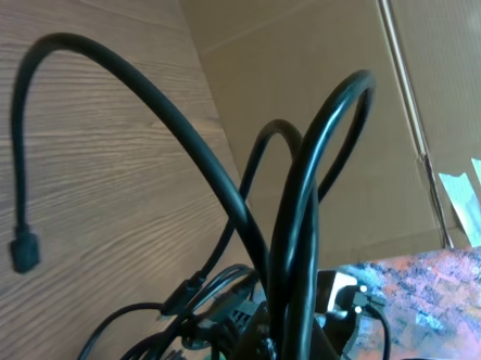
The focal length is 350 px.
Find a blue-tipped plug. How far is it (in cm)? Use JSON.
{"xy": [24, 247], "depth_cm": 39.9}
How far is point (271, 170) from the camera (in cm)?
88.0
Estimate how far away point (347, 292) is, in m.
0.315
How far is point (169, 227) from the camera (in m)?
0.630
